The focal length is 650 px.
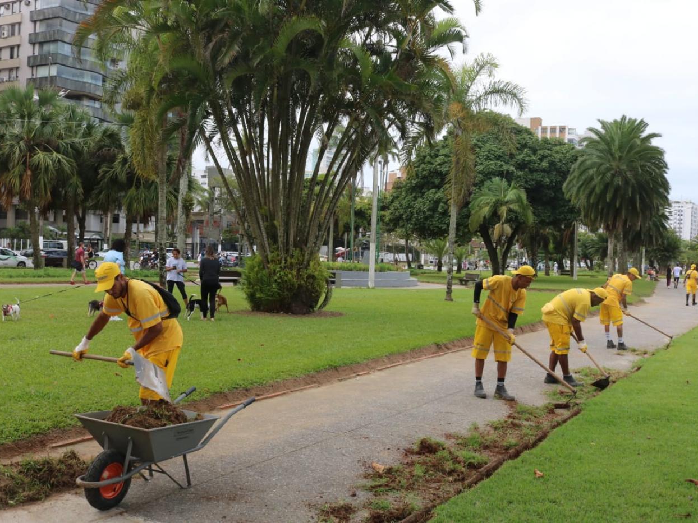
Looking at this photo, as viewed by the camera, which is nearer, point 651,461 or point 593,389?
point 651,461

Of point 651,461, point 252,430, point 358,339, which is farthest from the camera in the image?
point 358,339

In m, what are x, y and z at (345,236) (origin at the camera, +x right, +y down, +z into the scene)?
(-0.34, -2.79, 72.19)

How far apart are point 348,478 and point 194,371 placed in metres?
3.98

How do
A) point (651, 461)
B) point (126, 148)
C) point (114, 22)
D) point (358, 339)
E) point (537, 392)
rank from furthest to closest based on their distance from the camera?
1. point (126, 148)
2. point (114, 22)
3. point (358, 339)
4. point (537, 392)
5. point (651, 461)

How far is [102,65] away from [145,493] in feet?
49.0

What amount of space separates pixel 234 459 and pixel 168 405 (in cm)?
109

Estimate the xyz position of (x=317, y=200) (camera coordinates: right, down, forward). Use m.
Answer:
(-0.81, -1.60, 17.07)

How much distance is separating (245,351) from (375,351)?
7.27ft

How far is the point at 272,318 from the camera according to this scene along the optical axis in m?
15.6

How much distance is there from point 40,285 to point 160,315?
22.1 meters

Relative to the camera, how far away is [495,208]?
37495mm

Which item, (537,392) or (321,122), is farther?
(321,122)

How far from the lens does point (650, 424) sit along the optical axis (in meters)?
6.93

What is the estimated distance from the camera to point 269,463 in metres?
5.71

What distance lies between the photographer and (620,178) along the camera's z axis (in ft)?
115

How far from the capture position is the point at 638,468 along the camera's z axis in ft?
17.8

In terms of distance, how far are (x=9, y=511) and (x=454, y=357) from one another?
28.7 feet

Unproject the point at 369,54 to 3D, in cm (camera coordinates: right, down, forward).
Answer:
(51, -515, 1623)

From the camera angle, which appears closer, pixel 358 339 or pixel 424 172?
pixel 358 339

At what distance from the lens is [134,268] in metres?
39.1

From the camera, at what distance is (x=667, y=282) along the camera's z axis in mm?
51391

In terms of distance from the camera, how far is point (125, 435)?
4.55 metres
